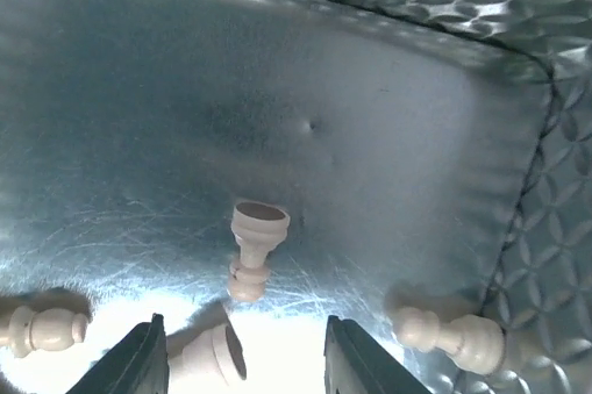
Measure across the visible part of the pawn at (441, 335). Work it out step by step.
Physical size: about 3.0 cm
Opposite edges: (393, 325), (504, 350)
Size in pixels = sqrt((504 - 393)^2 + (350 - 325)^2) = 114 px
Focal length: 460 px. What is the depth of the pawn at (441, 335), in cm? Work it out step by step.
Depth = focal length * physical size / size in pixels = 460 * 3.0 / 114 = 12.1 cm
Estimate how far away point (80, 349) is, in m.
0.145
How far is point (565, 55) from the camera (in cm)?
11.9
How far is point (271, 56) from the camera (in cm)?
13.3
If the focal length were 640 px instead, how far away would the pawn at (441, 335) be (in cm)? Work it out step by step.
Depth = focal length * physical size / size in pixels = 640 * 3.0 / 114 = 16.8 cm
